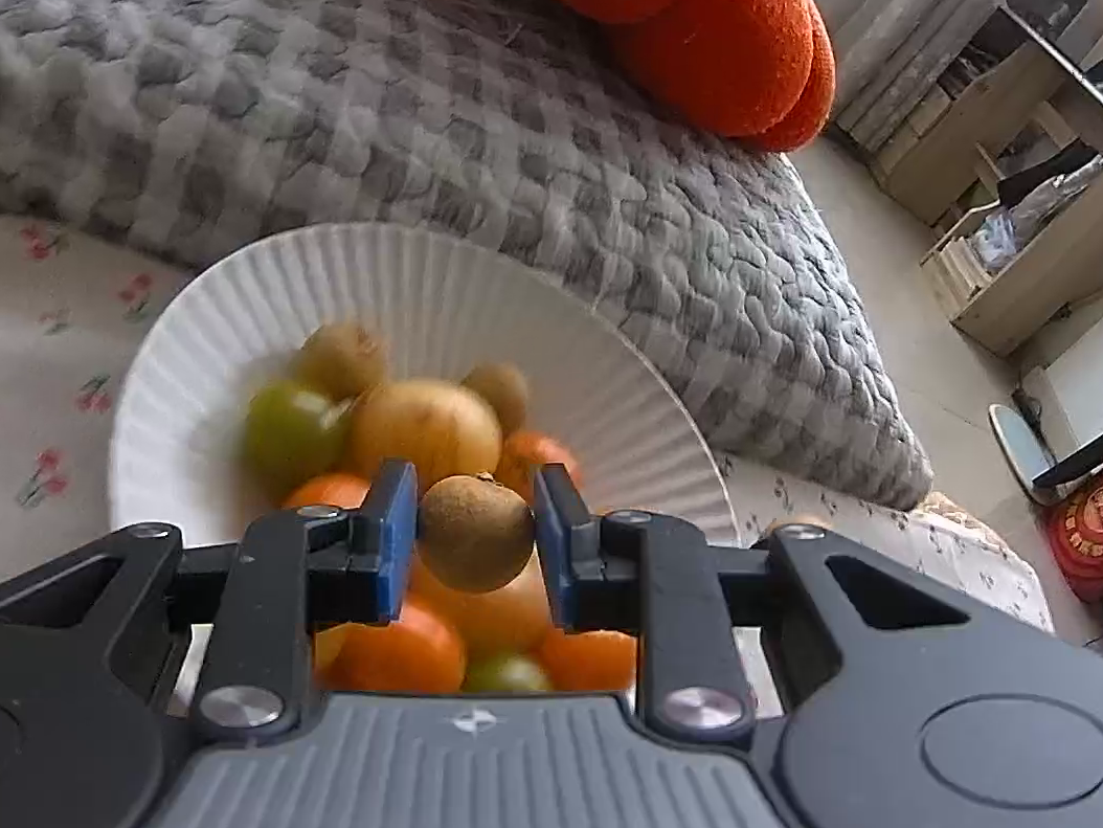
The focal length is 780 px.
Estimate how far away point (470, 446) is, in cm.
22.5
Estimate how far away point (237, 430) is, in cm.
22.0
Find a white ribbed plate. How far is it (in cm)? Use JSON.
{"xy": [452, 305], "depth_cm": 28.7}
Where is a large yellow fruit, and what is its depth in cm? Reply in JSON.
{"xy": [429, 423], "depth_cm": 22.1}
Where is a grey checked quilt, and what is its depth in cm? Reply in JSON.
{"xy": [27, 21], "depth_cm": 23.2}
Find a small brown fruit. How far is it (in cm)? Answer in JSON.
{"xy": [475, 536], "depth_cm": 13.9}
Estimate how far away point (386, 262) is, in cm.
27.8
